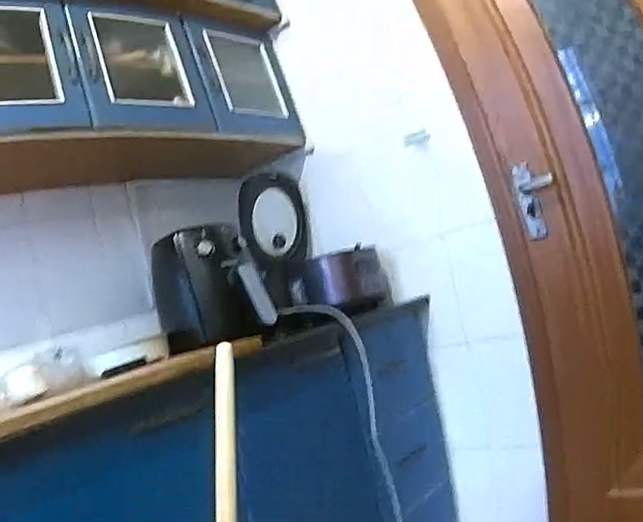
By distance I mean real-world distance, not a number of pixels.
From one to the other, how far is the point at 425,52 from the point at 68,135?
93.6cm

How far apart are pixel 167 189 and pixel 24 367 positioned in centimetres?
77.9

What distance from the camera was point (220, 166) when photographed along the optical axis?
160.8 cm

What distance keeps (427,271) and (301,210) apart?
0.429 meters

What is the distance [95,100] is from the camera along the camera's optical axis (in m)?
1.086

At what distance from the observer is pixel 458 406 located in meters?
1.448

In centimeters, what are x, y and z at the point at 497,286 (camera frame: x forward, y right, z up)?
(136.4, 45.8, -4.7)

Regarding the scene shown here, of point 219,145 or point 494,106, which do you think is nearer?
point 494,106

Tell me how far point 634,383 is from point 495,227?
0.516 meters

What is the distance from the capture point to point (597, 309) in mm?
1187

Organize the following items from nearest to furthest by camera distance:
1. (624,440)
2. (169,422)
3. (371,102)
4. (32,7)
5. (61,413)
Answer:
(61,413), (169,422), (32,7), (624,440), (371,102)

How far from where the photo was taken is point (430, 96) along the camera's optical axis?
141.3 cm

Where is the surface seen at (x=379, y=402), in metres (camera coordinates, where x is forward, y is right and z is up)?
(1.239, 0.140, -0.327)

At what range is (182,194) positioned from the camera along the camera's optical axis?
1.599 meters

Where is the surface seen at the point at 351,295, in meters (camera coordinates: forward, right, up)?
(1.371, 0.077, -0.085)

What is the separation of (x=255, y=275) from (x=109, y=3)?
79.8 cm

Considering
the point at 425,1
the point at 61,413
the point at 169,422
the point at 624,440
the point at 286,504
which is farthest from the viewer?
the point at 425,1

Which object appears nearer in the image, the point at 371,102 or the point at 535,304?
the point at 535,304

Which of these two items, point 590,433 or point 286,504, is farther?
point 590,433

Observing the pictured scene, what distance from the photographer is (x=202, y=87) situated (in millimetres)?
1354

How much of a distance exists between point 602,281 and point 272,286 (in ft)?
2.681

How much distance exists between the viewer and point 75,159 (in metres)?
1.155

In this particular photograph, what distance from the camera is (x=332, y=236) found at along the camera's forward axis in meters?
1.644
